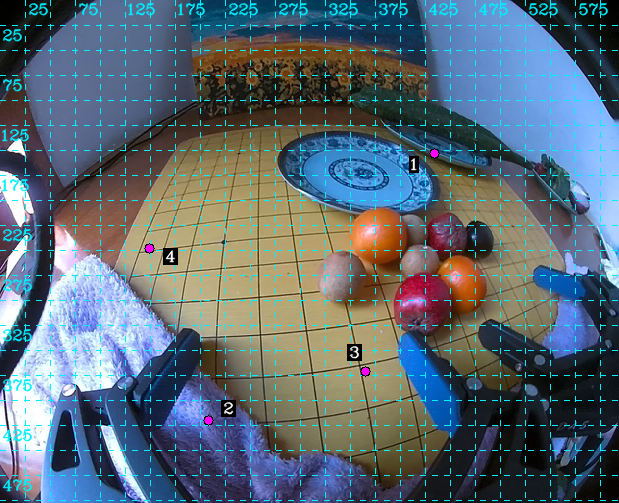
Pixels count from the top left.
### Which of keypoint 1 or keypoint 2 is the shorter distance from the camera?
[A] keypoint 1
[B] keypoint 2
B

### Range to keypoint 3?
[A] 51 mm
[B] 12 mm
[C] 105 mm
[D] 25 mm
C

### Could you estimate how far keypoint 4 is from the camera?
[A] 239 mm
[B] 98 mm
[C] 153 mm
C

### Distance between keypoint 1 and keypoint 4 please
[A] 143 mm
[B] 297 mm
B

